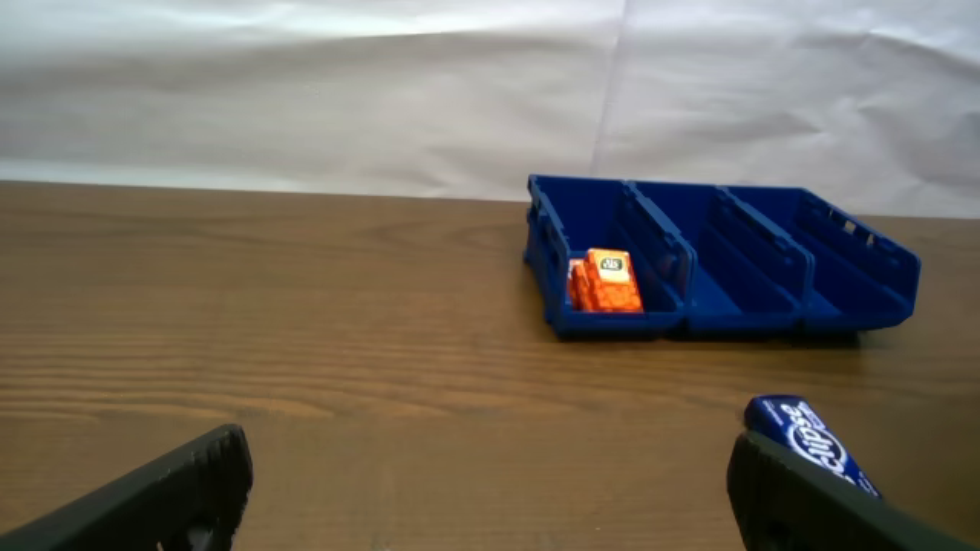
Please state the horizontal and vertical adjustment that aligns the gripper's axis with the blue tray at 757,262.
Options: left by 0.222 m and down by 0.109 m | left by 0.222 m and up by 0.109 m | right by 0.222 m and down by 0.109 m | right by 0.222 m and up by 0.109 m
right by 0.222 m and down by 0.109 m
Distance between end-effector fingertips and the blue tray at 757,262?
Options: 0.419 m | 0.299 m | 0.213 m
0.419 m
